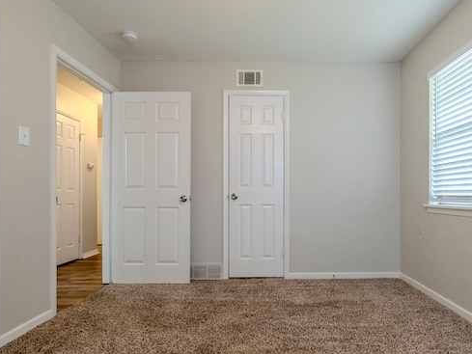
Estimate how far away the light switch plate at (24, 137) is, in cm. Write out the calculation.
Endpoints: (24, 126), (24, 146)
Physical span: about 13.5 cm
Span in the image = 146 - 126 = 20 px
Focal length: about 300 px
Distance from the camera = focal length * physical span / span in the image = 300 * 13.5 / 20 = 202.5 cm
